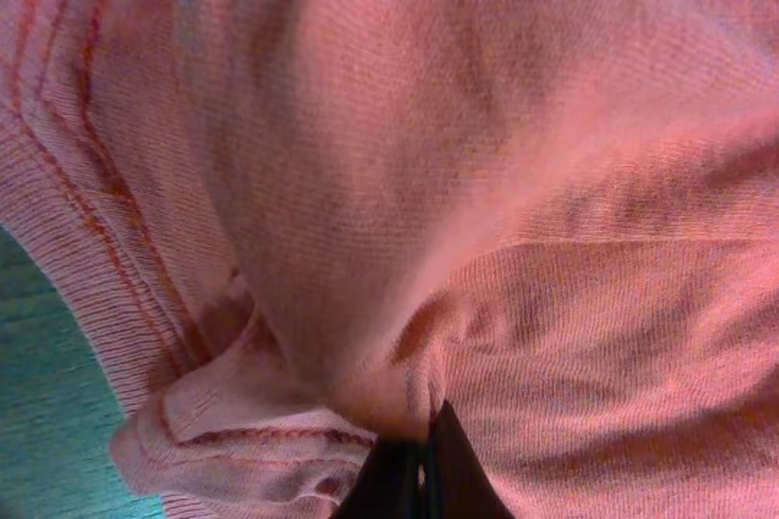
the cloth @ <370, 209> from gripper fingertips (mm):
48
